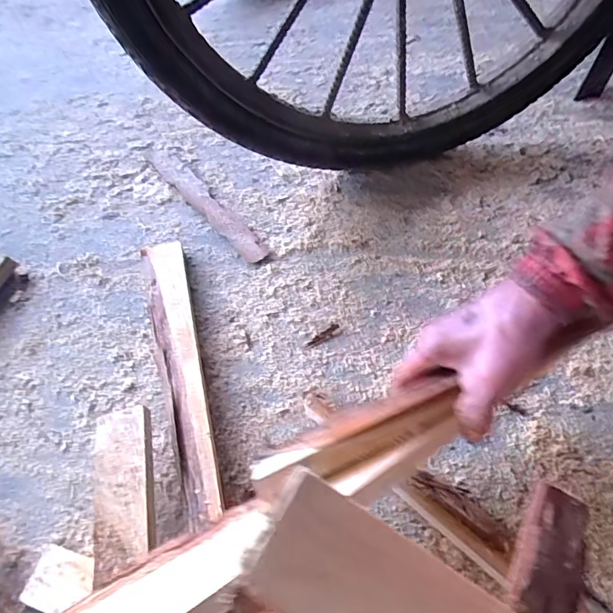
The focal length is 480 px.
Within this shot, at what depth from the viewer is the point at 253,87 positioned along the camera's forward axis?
22.49 inches

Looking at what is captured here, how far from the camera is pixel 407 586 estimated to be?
0.648ft

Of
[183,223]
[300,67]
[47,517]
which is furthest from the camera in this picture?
[300,67]

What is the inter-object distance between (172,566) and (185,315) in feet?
0.86

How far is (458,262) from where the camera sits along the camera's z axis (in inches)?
23.03

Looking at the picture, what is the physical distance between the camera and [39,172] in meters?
0.73

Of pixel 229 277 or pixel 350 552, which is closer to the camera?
pixel 350 552

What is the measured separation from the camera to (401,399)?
0.36 m

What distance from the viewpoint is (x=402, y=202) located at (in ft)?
2.17

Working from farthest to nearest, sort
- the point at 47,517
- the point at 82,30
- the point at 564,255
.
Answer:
the point at 82,30
the point at 47,517
the point at 564,255

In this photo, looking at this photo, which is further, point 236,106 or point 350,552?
point 236,106

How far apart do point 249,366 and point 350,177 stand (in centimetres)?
33.0

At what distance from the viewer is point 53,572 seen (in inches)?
14.86

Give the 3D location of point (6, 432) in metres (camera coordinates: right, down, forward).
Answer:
(-0.298, 0.125, 0.480)

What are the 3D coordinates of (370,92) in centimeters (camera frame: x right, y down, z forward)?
(10.9, -36.4, 82.0)

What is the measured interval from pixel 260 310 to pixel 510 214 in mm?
349

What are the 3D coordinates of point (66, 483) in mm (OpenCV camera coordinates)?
(-220, 163, 444)

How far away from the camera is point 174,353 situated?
0.49m

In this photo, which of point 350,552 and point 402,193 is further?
point 402,193

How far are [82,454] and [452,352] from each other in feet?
1.16

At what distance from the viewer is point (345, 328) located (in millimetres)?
535

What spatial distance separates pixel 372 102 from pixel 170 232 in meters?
0.41

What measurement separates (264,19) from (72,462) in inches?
35.86
